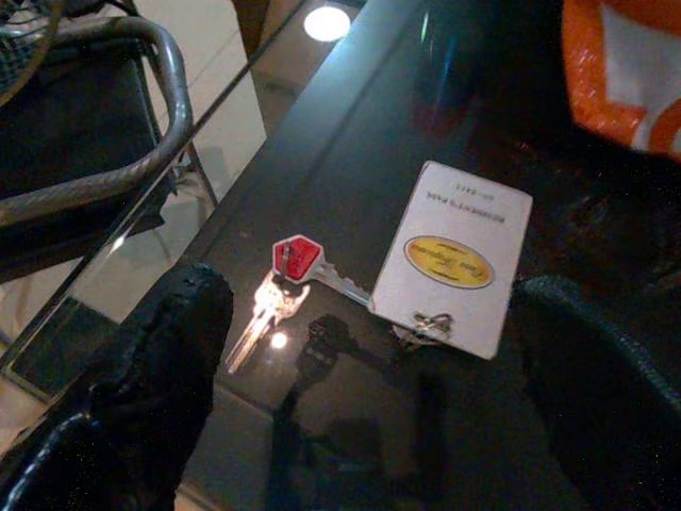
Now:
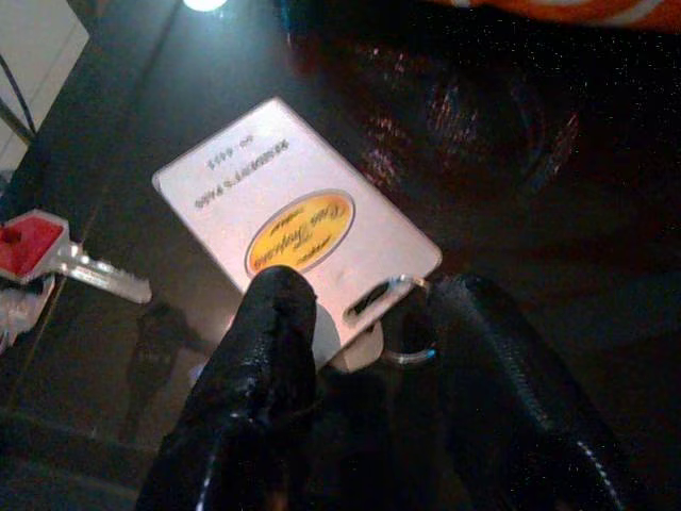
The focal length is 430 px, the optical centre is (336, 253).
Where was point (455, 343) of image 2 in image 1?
on the gripper
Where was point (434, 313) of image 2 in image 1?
on the gripper
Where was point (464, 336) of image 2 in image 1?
on the gripper
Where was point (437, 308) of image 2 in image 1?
on the gripper
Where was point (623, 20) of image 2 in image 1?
out of view
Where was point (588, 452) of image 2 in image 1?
on the gripper
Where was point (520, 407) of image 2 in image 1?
on the gripper
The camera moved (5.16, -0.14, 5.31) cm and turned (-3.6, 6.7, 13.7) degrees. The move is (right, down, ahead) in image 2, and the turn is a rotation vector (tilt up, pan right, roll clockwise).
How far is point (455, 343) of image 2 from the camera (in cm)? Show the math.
Same point in image 1: it moves with the camera, so can't triangulate
Depth by eye ≈ 8.2 cm
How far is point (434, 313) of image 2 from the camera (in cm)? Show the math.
Same point in image 1: it moves with the camera, so can't triangulate
Depth by eye ≈ 9.4 cm
